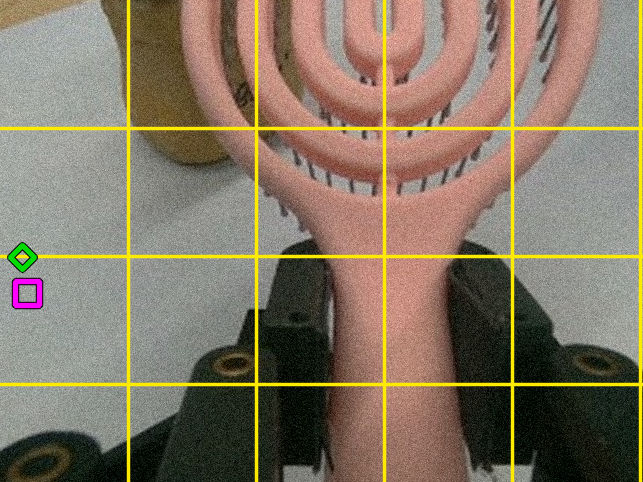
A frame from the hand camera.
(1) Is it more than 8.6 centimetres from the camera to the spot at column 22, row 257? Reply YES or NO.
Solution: YES
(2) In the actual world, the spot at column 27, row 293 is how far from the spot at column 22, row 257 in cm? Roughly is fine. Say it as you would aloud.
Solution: two centimetres
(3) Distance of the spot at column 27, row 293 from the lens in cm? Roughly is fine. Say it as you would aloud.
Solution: twenty centimetres
